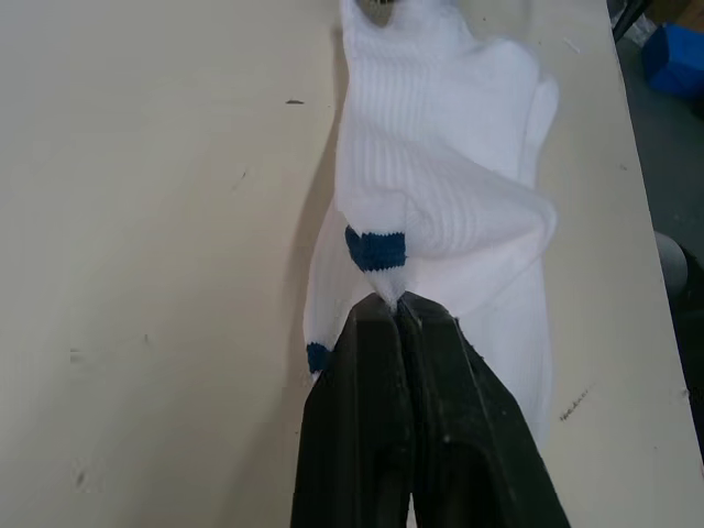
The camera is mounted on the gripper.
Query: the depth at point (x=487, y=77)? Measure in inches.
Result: 6.8 in or so.
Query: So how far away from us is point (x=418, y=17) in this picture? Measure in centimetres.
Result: It's roughly 18.0 cm from the lens.
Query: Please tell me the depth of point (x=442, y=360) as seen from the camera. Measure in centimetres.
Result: 6.8 cm or so.
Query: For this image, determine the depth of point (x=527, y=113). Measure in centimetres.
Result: 18.0 cm, roughly.
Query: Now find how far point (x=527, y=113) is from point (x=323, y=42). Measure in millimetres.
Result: Roughly 100 mm in a straight line.
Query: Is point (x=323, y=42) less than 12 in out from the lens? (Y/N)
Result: Y.
